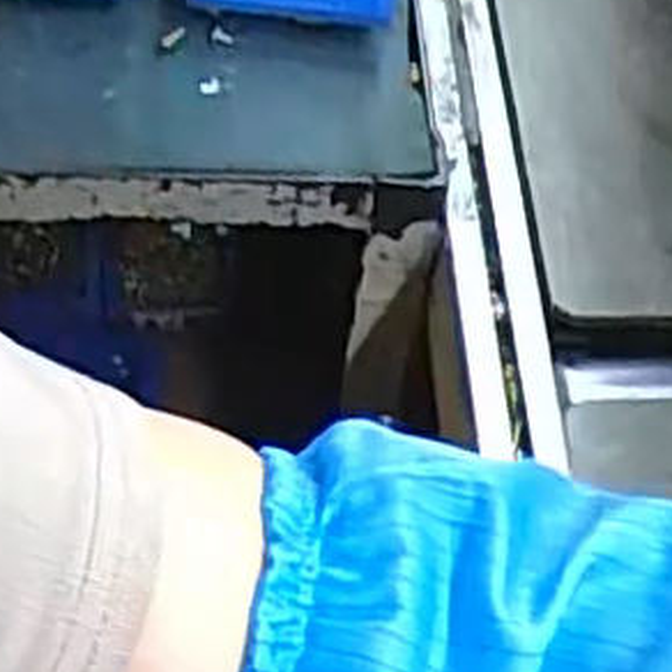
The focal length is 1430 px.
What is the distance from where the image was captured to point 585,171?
755mm

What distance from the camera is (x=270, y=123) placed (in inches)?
27.74

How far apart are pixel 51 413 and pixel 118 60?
1.583ft

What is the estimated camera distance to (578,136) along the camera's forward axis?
0.763 m

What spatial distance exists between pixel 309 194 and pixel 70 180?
0.115 m

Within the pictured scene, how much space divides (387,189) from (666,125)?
16.9 centimetres

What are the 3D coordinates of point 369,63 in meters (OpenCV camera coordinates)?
(0.017, -0.139, 0.725)

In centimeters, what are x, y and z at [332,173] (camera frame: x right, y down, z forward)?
(-0.2, -7.9, 68.8)

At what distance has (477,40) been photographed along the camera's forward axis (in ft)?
2.639

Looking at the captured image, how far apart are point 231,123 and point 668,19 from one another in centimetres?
27.2

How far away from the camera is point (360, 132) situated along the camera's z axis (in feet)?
2.310

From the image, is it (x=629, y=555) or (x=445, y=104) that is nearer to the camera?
(x=629, y=555)

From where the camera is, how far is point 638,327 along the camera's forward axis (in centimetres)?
69.9

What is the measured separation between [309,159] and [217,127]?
5.0 cm

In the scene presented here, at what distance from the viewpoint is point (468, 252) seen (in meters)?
0.704

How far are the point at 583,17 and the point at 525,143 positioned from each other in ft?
0.355

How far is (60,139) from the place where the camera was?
68.8cm

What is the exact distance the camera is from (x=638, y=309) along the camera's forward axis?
2.257 ft

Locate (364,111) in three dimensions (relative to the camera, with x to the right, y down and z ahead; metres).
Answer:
(0.014, -0.113, 0.713)

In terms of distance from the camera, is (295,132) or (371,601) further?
(295,132)

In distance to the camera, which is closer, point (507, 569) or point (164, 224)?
point (507, 569)
